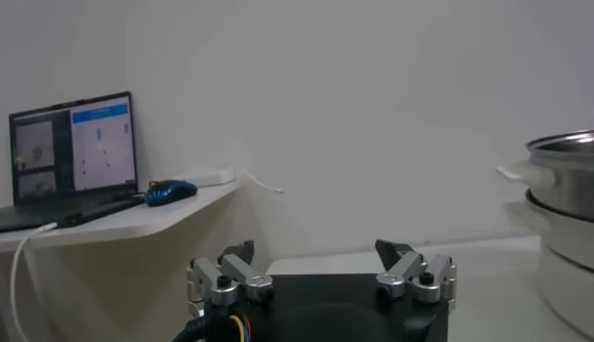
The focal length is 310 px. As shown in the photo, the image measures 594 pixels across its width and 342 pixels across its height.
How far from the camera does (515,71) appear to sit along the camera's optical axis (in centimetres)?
60.2

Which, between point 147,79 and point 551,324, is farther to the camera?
point 147,79

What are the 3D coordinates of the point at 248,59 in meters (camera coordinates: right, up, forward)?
(-0.107, 0.253, 0.668)

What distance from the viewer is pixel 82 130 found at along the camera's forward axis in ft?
2.346

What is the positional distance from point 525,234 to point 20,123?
3.884ft

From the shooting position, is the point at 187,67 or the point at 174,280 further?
the point at 174,280

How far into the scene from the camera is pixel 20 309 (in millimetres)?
666

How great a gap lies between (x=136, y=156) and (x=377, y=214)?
577 mm

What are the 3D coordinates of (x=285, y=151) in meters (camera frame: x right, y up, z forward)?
(-0.026, 0.054, 0.685)

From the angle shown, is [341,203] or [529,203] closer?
[529,203]

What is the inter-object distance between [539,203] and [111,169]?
79.6 centimetres

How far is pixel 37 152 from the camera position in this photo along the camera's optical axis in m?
0.728

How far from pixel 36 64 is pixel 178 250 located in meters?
0.569

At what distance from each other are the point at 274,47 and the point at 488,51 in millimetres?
435

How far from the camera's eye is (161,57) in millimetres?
693

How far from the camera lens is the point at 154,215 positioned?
43.3 cm

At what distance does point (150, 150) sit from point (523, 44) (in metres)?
0.825

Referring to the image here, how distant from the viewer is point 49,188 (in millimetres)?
719

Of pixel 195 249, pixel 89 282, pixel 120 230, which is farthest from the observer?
pixel 89 282

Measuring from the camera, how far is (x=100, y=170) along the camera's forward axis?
2.300 ft

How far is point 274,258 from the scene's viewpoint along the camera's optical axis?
2.403 feet

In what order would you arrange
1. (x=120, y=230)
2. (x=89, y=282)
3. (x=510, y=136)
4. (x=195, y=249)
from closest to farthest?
(x=120, y=230)
(x=510, y=136)
(x=195, y=249)
(x=89, y=282)

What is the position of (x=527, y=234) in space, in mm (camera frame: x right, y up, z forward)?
(480, -122, 632)
